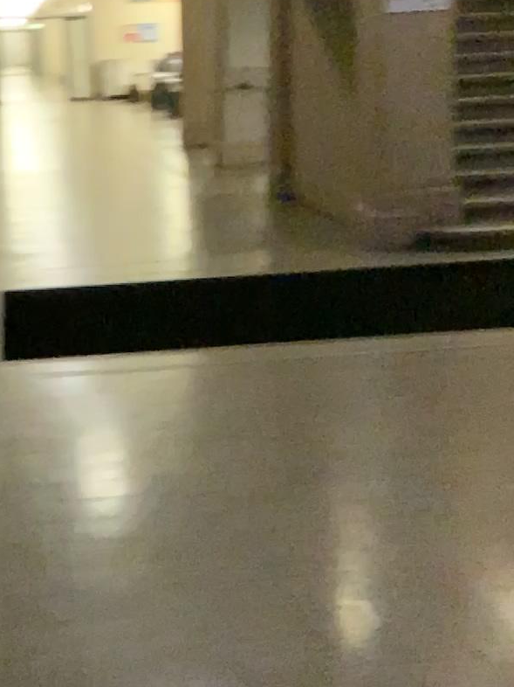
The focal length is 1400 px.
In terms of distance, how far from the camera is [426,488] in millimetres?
4762

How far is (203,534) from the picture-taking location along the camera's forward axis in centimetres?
435

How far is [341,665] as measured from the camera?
11.4 feet

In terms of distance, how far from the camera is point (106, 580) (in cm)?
399
